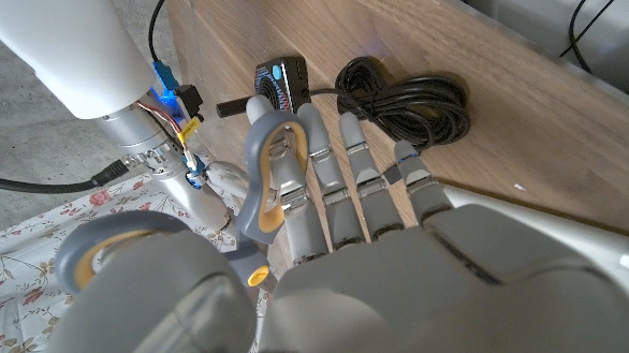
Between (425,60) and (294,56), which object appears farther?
(294,56)

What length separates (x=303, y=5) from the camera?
11.24 inches

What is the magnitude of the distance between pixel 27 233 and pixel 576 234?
121.2 cm

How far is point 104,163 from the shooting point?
35.45 inches

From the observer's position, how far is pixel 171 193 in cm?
28.0

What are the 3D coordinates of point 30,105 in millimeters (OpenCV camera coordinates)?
(-795, -181, 672)

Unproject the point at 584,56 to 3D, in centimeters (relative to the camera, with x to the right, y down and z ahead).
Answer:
(50.9, -20.7, 46.9)

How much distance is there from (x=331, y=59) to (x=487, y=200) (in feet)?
0.67

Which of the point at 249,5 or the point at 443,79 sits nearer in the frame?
the point at 443,79

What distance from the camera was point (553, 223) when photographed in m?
0.16

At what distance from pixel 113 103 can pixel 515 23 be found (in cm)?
74.0

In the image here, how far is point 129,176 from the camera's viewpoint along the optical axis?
0.92 metres

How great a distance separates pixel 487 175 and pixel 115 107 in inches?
12.18

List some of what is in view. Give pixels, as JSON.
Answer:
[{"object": "cable coil", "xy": [409, 97]}]

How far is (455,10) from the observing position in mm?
172

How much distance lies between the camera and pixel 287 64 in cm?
29.8

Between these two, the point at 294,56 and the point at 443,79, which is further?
the point at 294,56

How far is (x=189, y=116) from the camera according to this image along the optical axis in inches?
10.50
